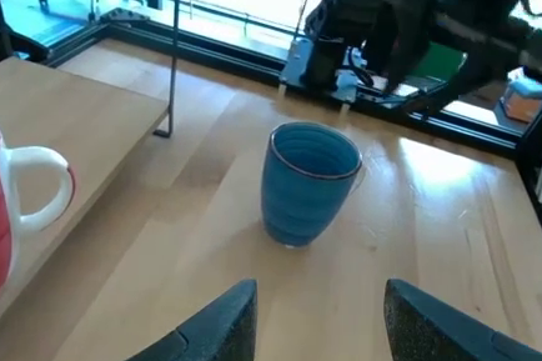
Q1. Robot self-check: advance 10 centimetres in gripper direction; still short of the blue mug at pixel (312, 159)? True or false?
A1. true

